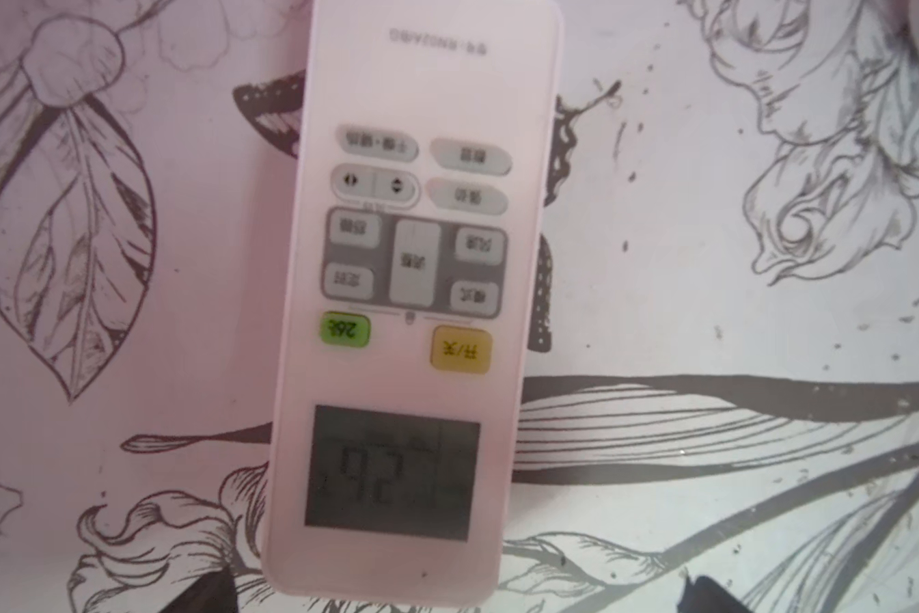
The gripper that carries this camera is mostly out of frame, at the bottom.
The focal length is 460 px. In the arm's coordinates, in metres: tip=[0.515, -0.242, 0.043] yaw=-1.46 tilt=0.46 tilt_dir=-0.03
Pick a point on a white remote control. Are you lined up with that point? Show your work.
White remote control: pixel (433, 55)
Spot straight below the gripper: (447, 573)
Error right in the image ≈ -0.003 m
Error up in the image ≈ 0.109 m
Image right, in the arm's axes = (cos(yaw), sin(yaw)) = (cos(-1.46), sin(-1.46)) = (0.111, -0.994)
Image up, in the arm's axes = (-sin(yaw), cos(yaw)) = (0.994, 0.111)
Move = error right × image right + error up × image up = -0.003 × (0.111, -0.994) + 0.109 × (0.994, 0.111) = (0.108, 0.015) m
Goal = tip + move = (0.515, -0.242) + (0.108, 0.015) = (0.623, -0.227) m
Distance to move = √(0.108² + 0.015²) = 0.109 m
Lined up (within 0.02 m)? 0.109 ≥ 0.02, so no
